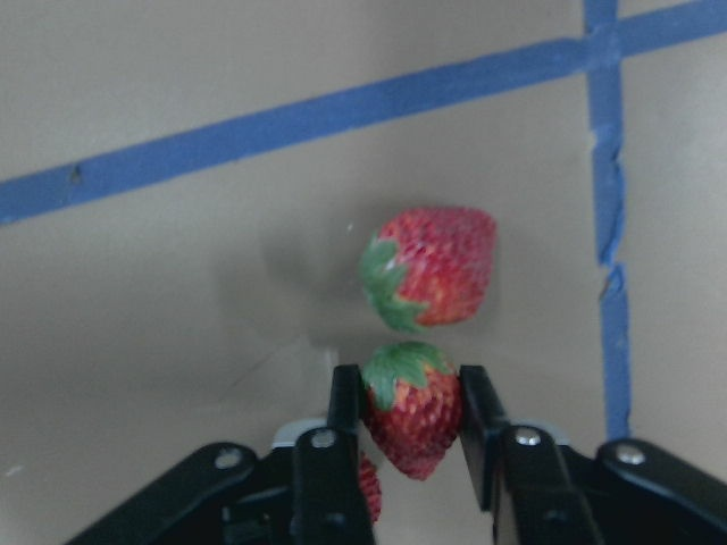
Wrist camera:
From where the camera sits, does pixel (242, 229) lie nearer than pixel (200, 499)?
No
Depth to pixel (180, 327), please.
About 14.6 centimetres
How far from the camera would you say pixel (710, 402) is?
About 19.0 centimetres
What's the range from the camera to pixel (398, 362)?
About 14.3 centimetres
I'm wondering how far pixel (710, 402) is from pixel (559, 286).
About 8.2 centimetres
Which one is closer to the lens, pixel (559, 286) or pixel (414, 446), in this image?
Pixel (414, 446)
